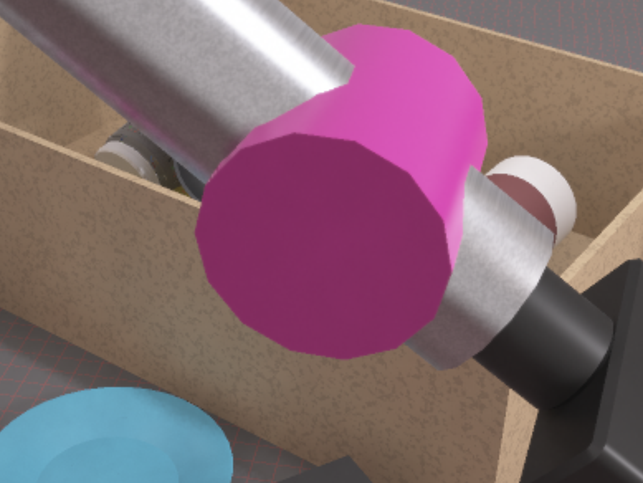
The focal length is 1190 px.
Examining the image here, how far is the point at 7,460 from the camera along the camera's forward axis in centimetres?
80.2

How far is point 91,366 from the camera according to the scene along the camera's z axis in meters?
0.91

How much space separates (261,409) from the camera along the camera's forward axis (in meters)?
0.84

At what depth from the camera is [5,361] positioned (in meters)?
0.91

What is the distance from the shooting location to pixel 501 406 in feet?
2.32

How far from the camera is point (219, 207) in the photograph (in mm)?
408

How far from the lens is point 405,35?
457 millimetres
